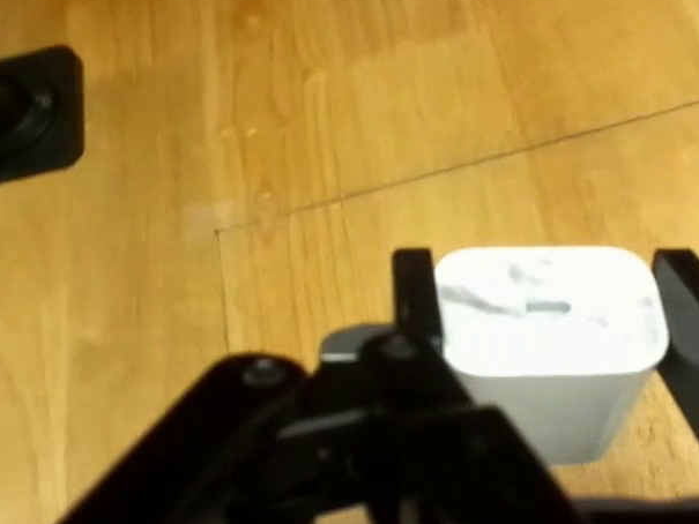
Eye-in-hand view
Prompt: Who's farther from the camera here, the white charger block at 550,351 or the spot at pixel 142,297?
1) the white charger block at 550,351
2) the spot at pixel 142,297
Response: 2)

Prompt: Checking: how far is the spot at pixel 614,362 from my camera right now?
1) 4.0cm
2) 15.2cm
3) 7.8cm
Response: 2)

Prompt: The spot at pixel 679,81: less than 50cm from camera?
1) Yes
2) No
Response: 1)

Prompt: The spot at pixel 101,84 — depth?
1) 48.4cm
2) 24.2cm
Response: 1)

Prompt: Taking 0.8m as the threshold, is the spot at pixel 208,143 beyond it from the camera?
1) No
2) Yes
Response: 1)

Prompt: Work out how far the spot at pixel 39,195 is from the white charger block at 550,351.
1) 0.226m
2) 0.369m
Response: 2)

